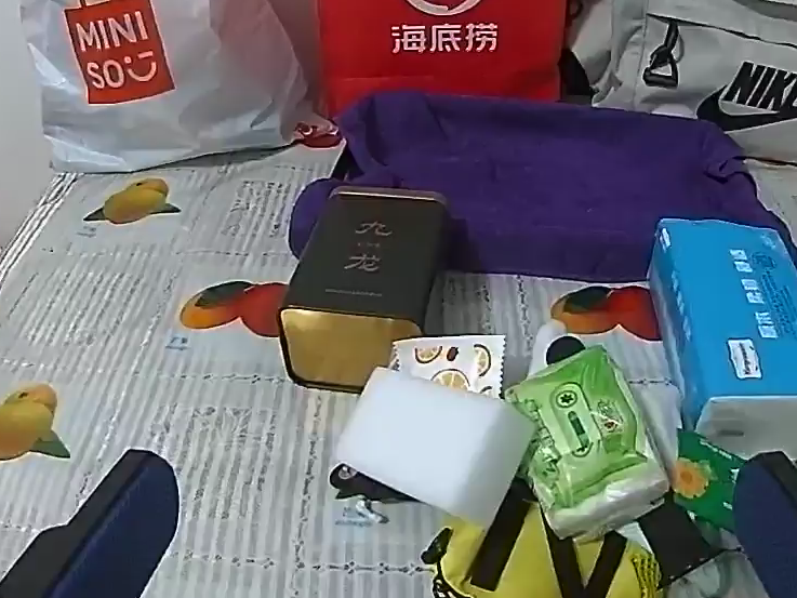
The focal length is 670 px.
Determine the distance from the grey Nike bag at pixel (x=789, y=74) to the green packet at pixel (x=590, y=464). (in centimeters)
48.4
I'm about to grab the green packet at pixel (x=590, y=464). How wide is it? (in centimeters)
5.8
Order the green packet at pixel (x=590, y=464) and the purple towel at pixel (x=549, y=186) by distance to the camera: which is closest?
green packet
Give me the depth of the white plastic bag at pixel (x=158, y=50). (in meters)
0.473
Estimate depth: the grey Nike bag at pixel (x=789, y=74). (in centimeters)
56.7
